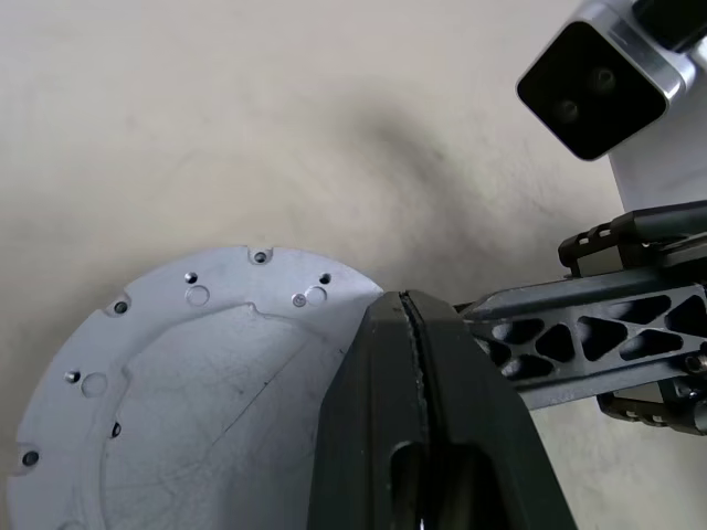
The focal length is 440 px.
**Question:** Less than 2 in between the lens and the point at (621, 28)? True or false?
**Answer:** False.

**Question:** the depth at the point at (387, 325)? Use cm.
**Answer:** 7.9 cm or so.

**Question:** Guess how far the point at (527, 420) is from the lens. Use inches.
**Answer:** About 2.4 in from the camera.

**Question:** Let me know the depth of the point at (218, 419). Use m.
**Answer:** 0.086 m or so.

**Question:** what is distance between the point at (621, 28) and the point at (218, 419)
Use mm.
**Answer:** Looks like 139 mm.

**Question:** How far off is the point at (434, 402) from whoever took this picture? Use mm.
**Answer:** Close to 60 mm.

